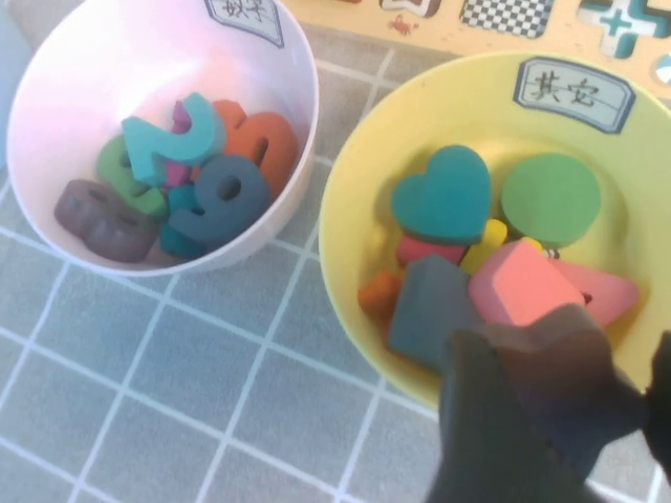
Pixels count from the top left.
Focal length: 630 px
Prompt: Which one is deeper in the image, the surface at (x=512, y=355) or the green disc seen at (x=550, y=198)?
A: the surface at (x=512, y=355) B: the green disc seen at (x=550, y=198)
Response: B: the green disc seen at (x=550, y=198)

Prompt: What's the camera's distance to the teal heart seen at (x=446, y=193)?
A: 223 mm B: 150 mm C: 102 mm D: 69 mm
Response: A: 223 mm

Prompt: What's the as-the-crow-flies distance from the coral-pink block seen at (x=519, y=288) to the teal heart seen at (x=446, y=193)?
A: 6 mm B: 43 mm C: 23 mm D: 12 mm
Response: B: 43 mm

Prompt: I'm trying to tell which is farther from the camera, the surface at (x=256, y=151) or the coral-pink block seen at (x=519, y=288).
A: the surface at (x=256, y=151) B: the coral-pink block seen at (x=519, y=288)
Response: A: the surface at (x=256, y=151)

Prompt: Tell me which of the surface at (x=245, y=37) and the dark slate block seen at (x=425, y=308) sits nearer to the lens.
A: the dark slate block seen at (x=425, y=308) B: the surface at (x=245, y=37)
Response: A: the dark slate block seen at (x=425, y=308)

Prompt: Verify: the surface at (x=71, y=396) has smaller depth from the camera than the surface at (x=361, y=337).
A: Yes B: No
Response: B: No

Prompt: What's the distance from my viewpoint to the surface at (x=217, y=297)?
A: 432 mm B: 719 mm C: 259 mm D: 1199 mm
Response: C: 259 mm

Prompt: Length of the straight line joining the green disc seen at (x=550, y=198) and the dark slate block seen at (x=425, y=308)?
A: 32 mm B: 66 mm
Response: B: 66 mm

